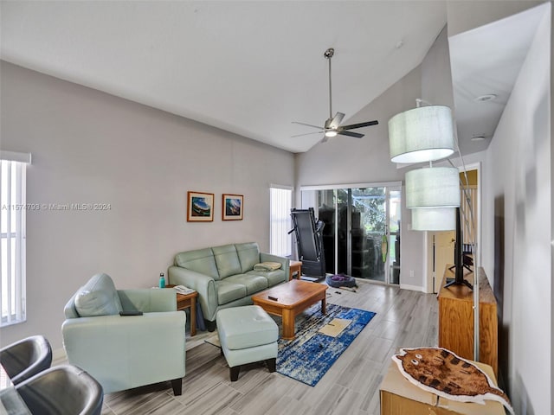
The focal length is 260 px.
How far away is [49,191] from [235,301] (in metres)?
2.51

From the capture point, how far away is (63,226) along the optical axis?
283 cm

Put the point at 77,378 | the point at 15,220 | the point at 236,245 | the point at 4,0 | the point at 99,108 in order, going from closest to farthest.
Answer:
the point at 77,378 → the point at 4,0 → the point at 15,220 → the point at 99,108 → the point at 236,245

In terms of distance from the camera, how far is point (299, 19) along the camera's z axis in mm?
2791

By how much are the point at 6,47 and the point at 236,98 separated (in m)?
2.34

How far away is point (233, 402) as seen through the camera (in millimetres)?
2145

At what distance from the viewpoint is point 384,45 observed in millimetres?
3697

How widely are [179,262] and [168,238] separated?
392 millimetres

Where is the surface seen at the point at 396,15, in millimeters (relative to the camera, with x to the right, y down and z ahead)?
(1434, -2303, 3137)

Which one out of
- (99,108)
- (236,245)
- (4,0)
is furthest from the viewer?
(236,245)

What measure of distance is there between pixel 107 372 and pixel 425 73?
5516mm

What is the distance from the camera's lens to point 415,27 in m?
3.50

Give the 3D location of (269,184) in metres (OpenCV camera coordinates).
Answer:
(-0.16, -0.51, 5.86)

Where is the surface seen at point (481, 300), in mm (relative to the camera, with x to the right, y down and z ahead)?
(1540, 700, 1973)

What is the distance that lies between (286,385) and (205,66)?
3443 millimetres

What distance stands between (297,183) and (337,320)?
148 inches

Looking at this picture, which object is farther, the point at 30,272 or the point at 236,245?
the point at 236,245

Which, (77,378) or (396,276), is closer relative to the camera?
(77,378)

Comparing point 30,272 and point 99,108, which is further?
point 99,108

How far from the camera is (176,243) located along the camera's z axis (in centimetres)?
396

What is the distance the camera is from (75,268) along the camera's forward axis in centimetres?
290

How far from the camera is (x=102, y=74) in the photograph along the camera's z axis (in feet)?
9.12

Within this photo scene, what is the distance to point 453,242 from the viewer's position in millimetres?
4977
